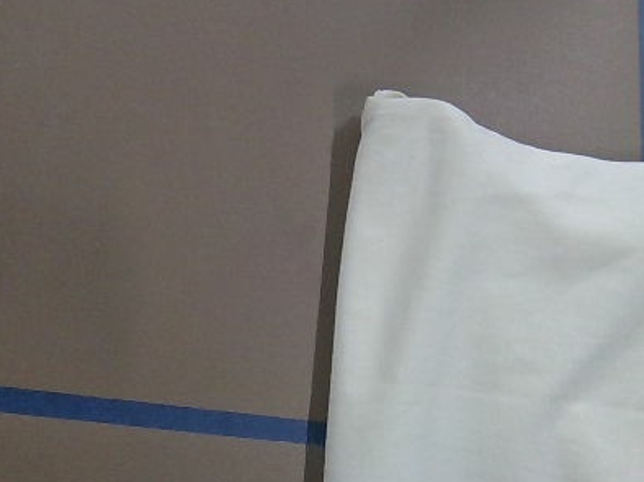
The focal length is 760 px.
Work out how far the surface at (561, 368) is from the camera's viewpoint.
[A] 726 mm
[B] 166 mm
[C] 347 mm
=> C
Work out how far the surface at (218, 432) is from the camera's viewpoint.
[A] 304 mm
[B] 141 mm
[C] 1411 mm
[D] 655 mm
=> A
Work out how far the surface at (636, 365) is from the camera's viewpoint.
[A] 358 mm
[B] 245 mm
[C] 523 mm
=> A
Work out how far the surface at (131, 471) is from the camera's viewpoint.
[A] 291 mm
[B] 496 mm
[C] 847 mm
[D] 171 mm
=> A
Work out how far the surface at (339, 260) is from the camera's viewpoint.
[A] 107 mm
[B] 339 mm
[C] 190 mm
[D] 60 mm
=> B
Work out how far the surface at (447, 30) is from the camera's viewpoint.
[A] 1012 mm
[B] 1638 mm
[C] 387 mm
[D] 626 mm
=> C
